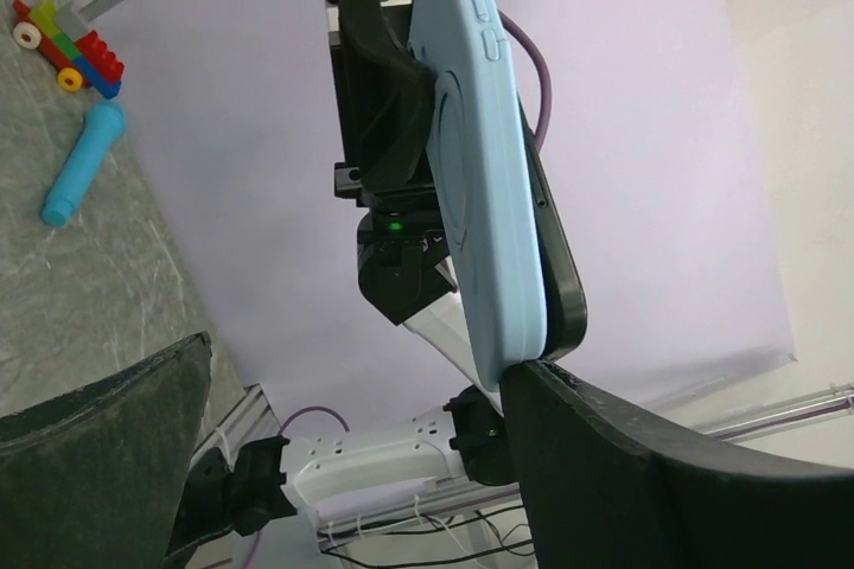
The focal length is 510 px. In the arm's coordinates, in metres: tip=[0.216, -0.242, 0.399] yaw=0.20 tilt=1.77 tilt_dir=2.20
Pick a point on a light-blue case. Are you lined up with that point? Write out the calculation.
Light-blue case: pixel (459, 42)
Going straight down, the gripper lands: left of the image
Offset right in the image ≈ -0.061 m (measured parallel to the ground, though from here the point appears right of the landing spot)
Offset up in the image ≈ 0.026 m
Image right, in the arm's axes = (cos(yaw), sin(yaw)) = (cos(0.20), sin(0.20)) = (0.980, 0.199)
Image up, in the arm's axes = (-sin(yaw), cos(yaw)) = (-0.199, 0.980)
Move = offset right × image right + offset up × image up = -0.061 × (0.980, 0.199) + 0.026 × (-0.199, 0.980) = (-0.065, 0.013) m
Target = tip + move = (0.216, -0.242) + (-0.065, 0.013) = (0.151, -0.229) m
Length of the move = √((-0.065)² + 0.013²) = 0.066 m
Lined up (within 0.02 m)? 0.066 ≥ 0.02, so no
